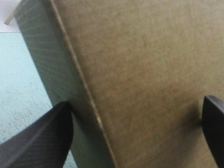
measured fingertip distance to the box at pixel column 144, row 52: 4.1 cm
